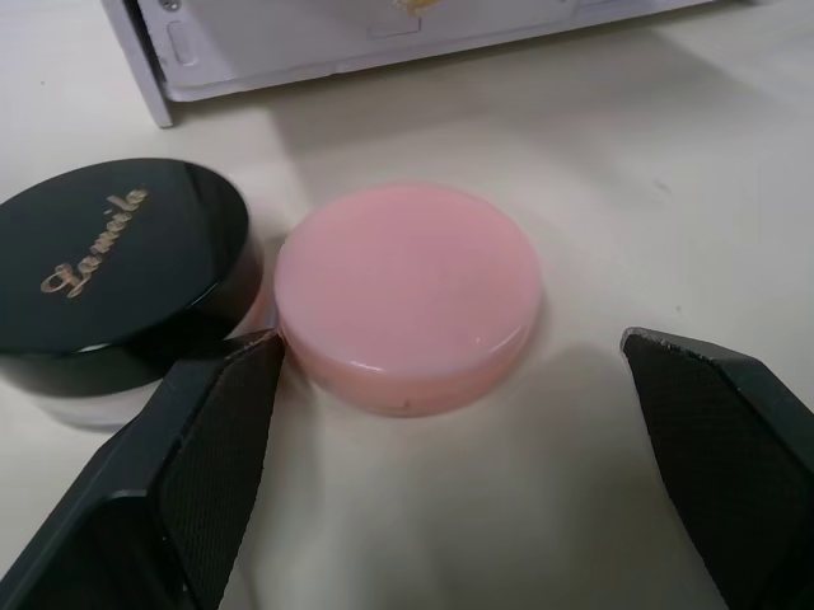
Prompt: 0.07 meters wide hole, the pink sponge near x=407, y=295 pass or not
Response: Yes

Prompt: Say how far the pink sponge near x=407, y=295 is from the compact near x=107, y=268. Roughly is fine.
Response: 5 centimeters

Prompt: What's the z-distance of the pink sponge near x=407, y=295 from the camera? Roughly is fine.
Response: 9 centimeters

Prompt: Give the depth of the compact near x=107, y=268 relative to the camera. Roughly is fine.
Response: 9 centimeters

